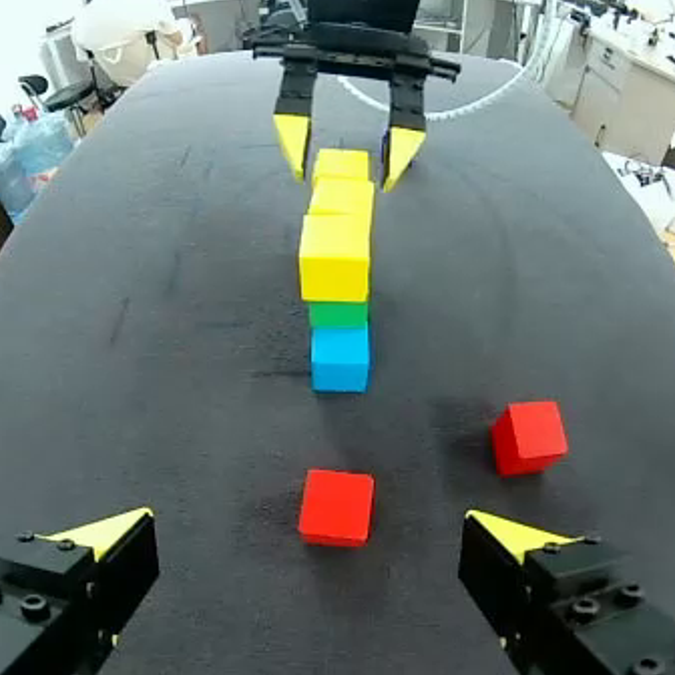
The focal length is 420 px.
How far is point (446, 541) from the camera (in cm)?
19.4
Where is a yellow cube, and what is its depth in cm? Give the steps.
Pixel: (334, 242)
Edges: (334, 215), (334, 300)
Apparent span = 300 − 215 = 85 px
True span ≈ 4.0 cm
Distance = focal length × true span ÷ apparent span = 420 × 4.0 ÷ 85 = 19.8 cm
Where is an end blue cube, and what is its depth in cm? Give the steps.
Pixel: (338, 348)
Edges: (340, 328), (340, 390)
Apparent span = 390 − 328 = 62 px
True span ≈ 3.5 cm
Distance = focal length × true span ÷ apparent span = 420 × 3.5 ÷ 62 = 23.7 cm
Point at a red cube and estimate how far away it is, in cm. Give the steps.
Pixel: (338, 499)
Edges: (301, 505), (371, 512)
Apparent span = √((371 − 301)² + (512 − 505)²) = 70 px
True span ≈ 3.1 cm
Distance = focal length × true span ÷ apparent span = 420 × 3.1 ÷ 70 = 18.6 cm
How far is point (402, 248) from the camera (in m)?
0.305
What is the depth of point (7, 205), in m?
1.515
